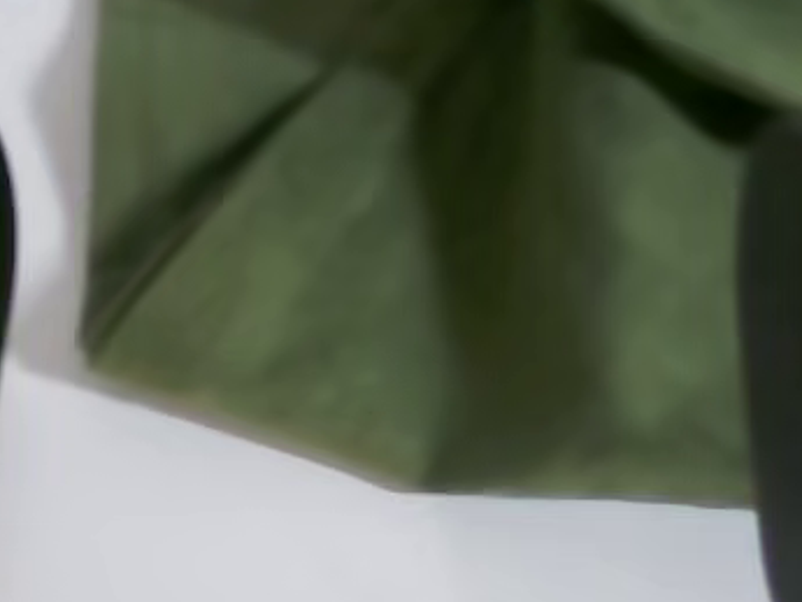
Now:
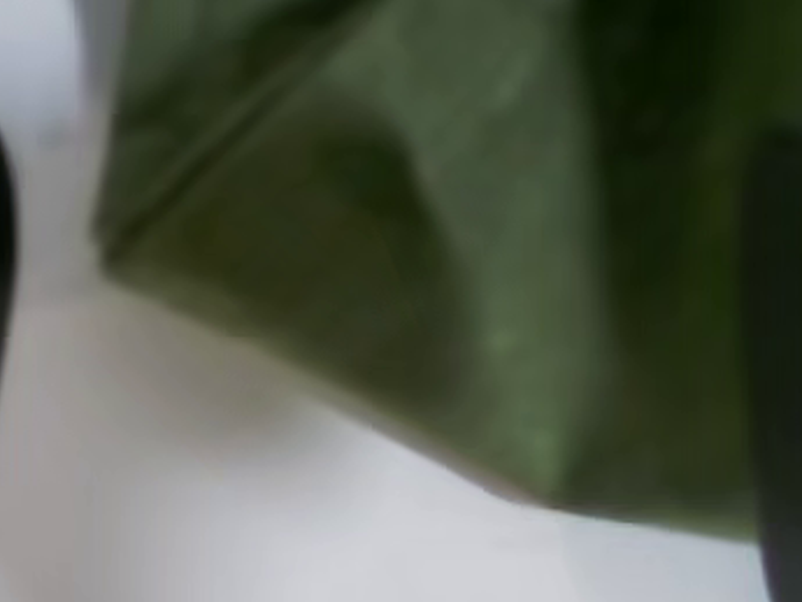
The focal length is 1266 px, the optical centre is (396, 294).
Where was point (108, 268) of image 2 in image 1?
[88, 364]
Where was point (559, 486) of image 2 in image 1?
[426, 475]
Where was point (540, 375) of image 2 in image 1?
[403, 398]
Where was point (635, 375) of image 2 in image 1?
[472, 388]
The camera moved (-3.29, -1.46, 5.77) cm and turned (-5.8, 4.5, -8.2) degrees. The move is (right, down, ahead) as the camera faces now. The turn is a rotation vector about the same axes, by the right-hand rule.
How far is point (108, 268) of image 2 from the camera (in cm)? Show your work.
In image 1: (88, 364)
Lens distortion: small
Corrected for the turn = (88, 364) rotated by (5.8, -4.5, 8.2) degrees = (-18, 183)
Parallax in x = -18 - 108 = -126 px
Pixels from centre = -18 - 396 = -414 px
Depth = (focal length * move right - pixels from centre * move ahead) / parallax = (1266 * (-3.29) - (-414) * 5.77) / (-126) = (-4165.14 - (-2388.78)) / (-126) = -1776.36 / (-126) = 14.1 cm
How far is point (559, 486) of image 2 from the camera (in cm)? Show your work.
In image 1: (426, 475)
Lens distortion: small
Corrected for the turn = (426, 475) rotated by (5.8, -4.5, 8.2) degrees = (310, 342)
Parallax in x = 310 - 559 = -249 px
Pixels from centre = 310 - 396 = -86 px
Depth = (focal length * move right - pixels from centre * move ahead) / parallax = (1266 * (-3.29) - (-86) * 5.77) / (-249) = (-4165.14 - (-496.22)) / (-249) = -3668.92 / (-249) = 14.7 cm
